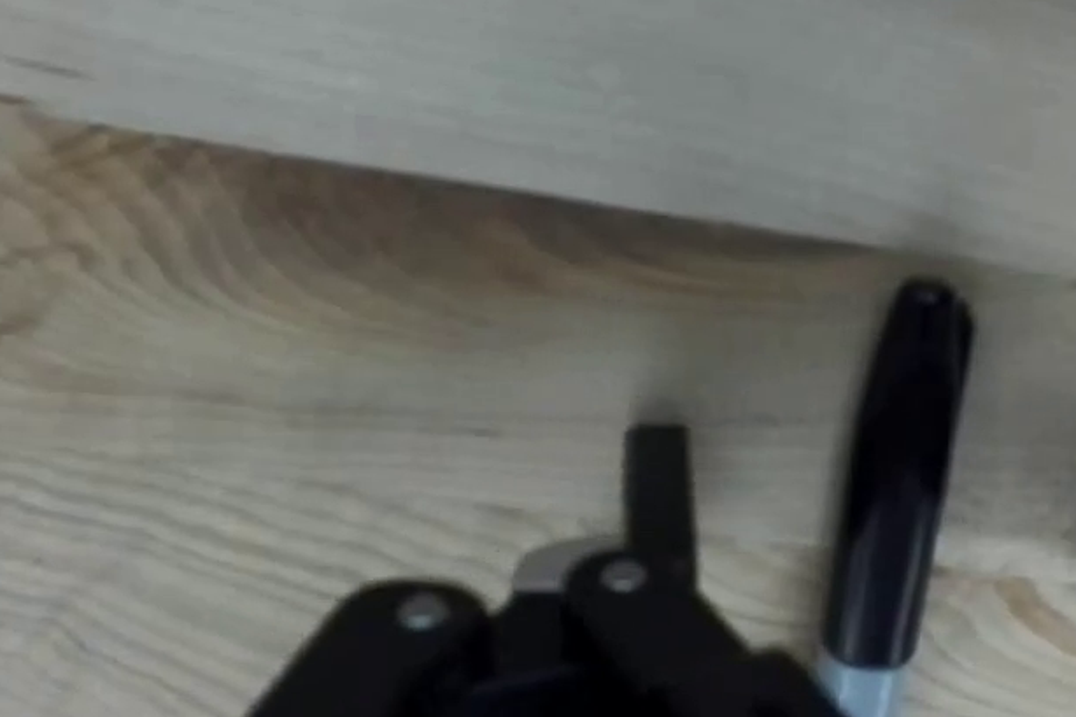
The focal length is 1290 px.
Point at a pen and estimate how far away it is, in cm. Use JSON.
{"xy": [884, 579], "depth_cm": 16.3}
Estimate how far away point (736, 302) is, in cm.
15.8
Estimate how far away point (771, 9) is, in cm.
14.5
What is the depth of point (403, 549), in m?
0.17
